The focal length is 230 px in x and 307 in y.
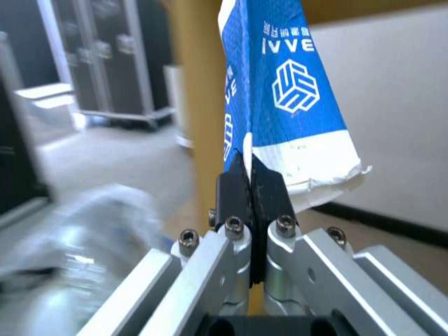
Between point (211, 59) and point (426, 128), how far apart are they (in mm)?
797

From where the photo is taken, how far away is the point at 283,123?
0.156 m

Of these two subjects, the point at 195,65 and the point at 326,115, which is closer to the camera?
the point at 326,115

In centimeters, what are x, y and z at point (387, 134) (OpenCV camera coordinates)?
(55.2, -8.2, 77.6)

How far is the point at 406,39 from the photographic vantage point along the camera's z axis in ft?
2.225

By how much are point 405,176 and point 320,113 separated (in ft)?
2.724

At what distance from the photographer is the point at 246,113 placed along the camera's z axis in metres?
0.145

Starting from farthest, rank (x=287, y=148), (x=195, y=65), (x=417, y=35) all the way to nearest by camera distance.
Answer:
(x=417, y=35) → (x=195, y=65) → (x=287, y=148)

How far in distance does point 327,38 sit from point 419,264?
63.9 cm

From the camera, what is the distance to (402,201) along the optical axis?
805 millimetres

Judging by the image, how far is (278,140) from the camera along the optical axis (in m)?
0.153

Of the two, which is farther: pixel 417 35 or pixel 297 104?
pixel 417 35

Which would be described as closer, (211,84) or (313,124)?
(313,124)

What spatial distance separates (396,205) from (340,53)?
1.506ft

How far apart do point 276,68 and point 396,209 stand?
0.898 metres

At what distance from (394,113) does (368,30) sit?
0.730 ft

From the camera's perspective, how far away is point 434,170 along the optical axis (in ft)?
2.367

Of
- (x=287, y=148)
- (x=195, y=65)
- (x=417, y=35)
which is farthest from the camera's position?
(x=417, y=35)

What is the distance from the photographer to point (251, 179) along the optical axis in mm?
127

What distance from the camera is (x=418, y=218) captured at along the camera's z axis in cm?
78.9

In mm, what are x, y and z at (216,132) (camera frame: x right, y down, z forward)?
(-10, -28, 246)

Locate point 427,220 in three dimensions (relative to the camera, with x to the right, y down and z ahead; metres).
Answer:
(0.687, 0.139, 0.774)

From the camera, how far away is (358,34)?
750 mm
